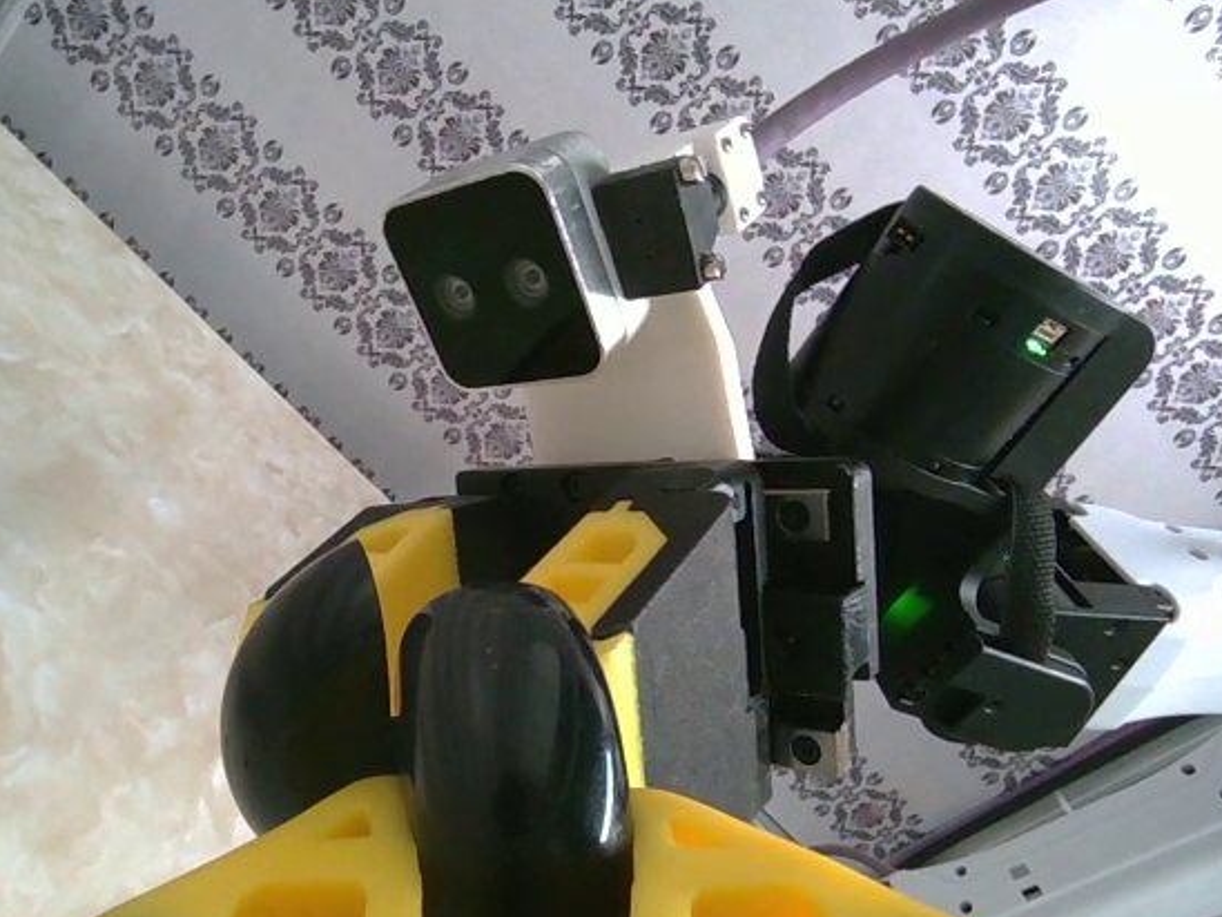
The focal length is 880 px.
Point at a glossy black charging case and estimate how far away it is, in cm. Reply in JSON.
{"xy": [511, 824], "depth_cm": 7.2}
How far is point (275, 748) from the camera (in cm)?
12.8
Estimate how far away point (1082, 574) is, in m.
0.269
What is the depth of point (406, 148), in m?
0.613
